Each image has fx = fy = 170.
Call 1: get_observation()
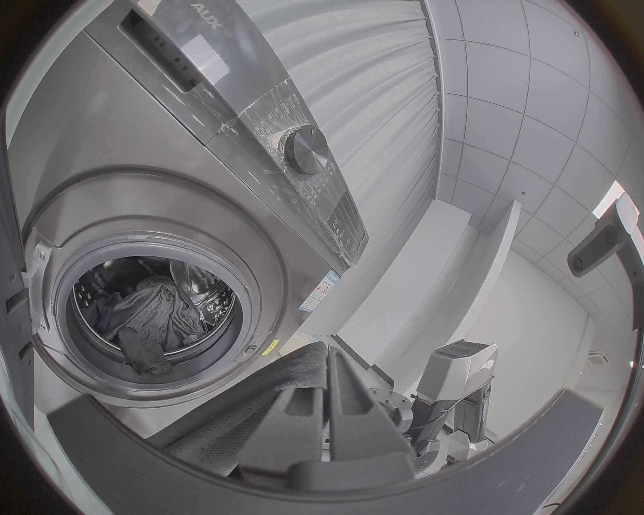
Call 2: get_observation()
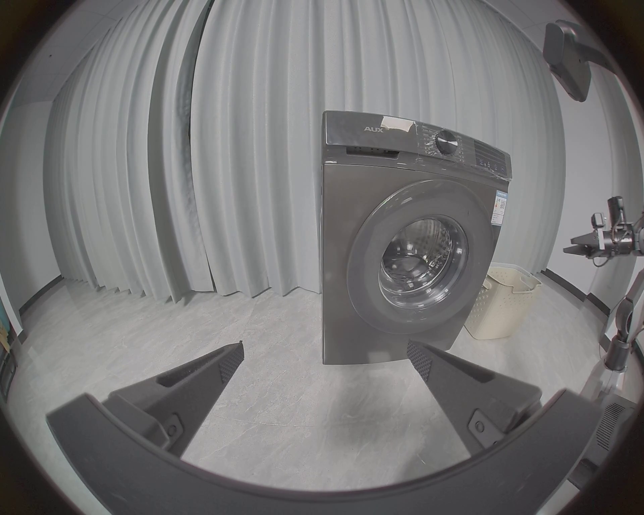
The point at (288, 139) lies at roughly 76 cm from the camera.
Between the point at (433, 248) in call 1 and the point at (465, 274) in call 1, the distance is 63 cm.
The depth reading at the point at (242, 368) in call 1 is 34 cm.
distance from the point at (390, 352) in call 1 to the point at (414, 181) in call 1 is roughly 226 cm
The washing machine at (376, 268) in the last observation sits 44 cm from the camera.
